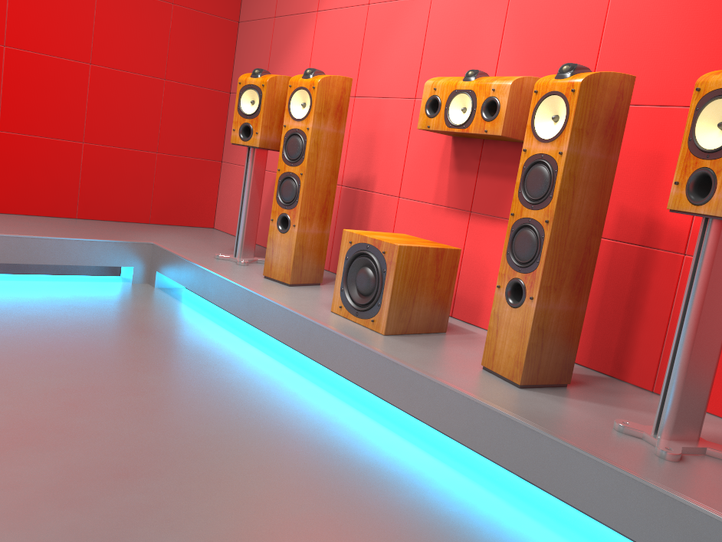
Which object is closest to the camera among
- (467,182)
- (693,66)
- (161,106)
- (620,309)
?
(693,66)

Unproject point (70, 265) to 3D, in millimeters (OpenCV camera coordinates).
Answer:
(-1691, -31, 3921)

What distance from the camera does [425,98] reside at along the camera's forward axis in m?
3.04

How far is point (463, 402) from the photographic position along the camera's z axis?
2.08m

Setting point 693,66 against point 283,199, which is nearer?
point 693,66

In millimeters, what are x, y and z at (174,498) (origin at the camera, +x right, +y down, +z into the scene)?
(-466, 568, 1686)

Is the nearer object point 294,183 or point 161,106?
point 294,183

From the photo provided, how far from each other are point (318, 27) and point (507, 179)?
1.80 meters

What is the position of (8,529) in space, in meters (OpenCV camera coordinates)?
(-0.76, 0.56, 1.45)

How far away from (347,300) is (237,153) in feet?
7.79

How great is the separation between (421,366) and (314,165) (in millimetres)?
1338

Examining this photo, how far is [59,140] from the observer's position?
14.1 ft

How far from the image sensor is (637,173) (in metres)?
2.51

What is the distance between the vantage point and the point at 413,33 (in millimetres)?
3451

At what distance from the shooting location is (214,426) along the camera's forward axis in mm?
2155

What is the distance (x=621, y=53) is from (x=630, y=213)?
60 cm

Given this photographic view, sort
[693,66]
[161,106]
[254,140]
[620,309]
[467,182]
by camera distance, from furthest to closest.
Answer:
[161,106] → [254,140] → [467,182] → [620,309] → [693,66]

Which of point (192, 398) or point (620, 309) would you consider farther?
point (620, 309)

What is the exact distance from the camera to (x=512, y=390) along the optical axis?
2.19 meters

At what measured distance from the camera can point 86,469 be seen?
1.76 metres

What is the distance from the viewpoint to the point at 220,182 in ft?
16.5

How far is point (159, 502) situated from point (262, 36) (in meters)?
3.66

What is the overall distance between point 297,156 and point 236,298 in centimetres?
74
